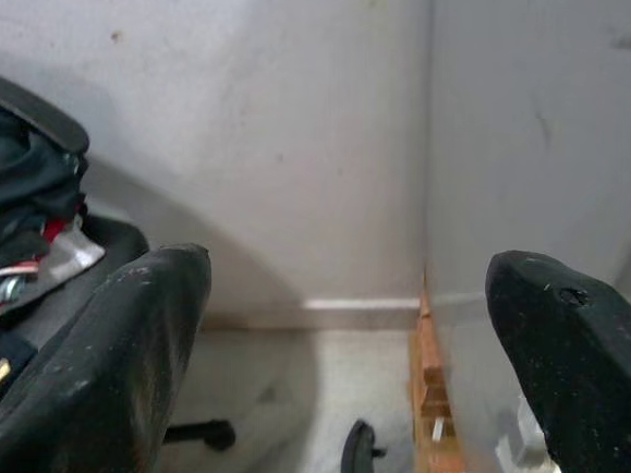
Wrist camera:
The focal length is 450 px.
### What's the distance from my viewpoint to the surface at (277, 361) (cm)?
93.7 cm

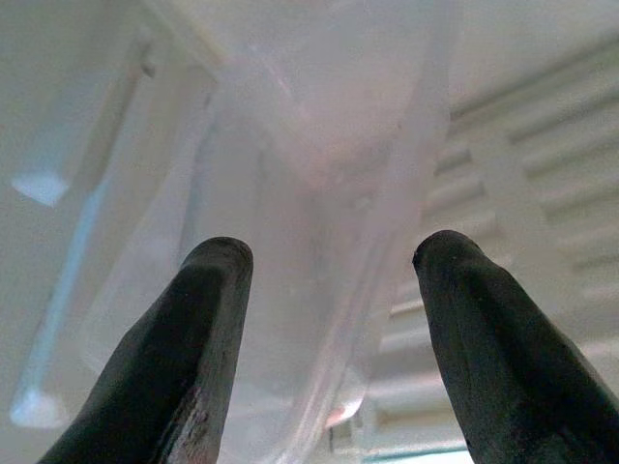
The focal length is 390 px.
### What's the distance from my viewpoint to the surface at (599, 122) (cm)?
26.0 cm

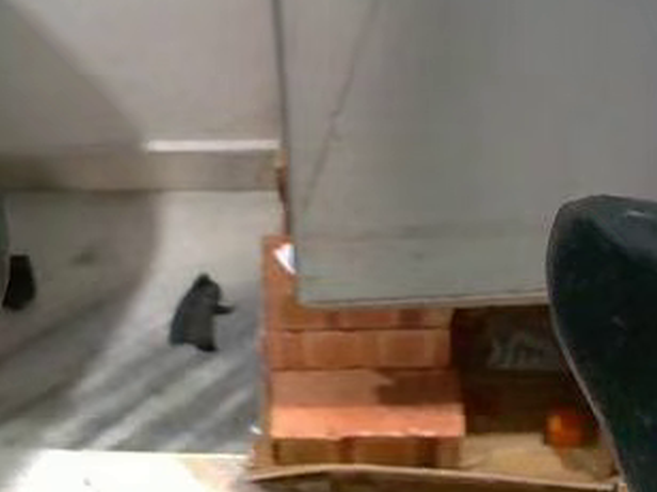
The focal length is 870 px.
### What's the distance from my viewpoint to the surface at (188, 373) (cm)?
108.2 cm

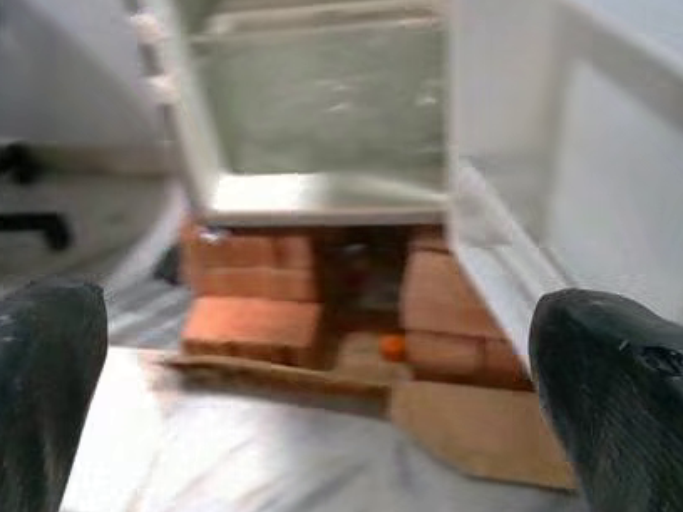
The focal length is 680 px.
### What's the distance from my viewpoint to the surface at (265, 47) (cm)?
86.9 cm

